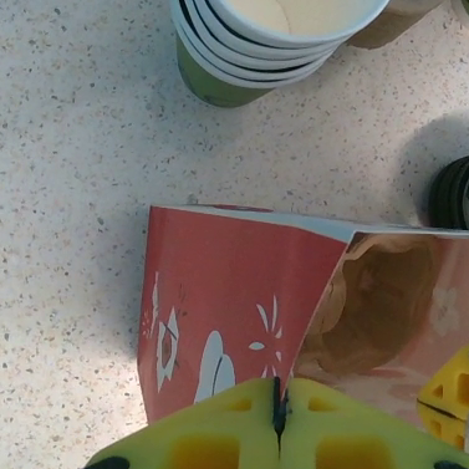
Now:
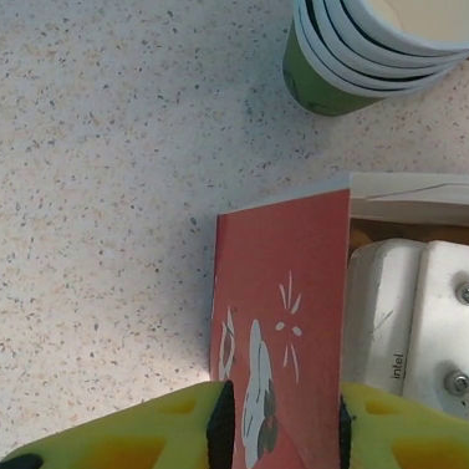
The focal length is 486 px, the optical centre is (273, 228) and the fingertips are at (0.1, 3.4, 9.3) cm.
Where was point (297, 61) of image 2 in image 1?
[186, 59]
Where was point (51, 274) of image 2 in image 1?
out of view
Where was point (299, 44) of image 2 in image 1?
[184, 40]
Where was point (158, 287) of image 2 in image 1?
[69, 291]
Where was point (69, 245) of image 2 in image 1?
out of view
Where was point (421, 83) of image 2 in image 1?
[302, 73]
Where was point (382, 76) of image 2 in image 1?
[263, 69]
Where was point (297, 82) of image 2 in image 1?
[191, 78]
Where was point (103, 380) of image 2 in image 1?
[20, 389]
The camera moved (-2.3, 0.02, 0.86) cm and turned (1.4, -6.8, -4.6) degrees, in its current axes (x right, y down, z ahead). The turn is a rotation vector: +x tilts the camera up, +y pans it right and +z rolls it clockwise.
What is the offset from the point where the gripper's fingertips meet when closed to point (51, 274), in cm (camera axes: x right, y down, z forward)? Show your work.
Same point in image 1: out of view, so can't triangulate
Depth by eye ~ 31.6 cm
Right of the camera = (x - centre x) * depth / focal length = (51 - 273) * 31.6 / 486 = -14.4 cm
Down from the camera = (y - centre y) * depth / focal length = (274 - 228) * 31.6 / 486 = 3.0 cm
Offset = (right, down, depth) - fingertips = (-14.4, 3.0, 31.6) - (0.1, 3.4, 9.3) = (-14.5, -0.4, 22.3) cm
Would the fingertips close on that exact spot? no
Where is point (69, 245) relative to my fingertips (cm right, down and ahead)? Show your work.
Same point in image 1: out of view, so can't triangulate
Depth by eye ~ 31.8 cm
Right of the camera ~ -13.5 cm
Down from the camera ~ 1.2 cm
Offset = (right, down, depth) - fingertips = (-13.5, 1.2, 31.8) - (0.1, 3.4, 9.3) = (-13.6, -2.2, 22.5) cm
Would the fingertips close on that exact spot? no
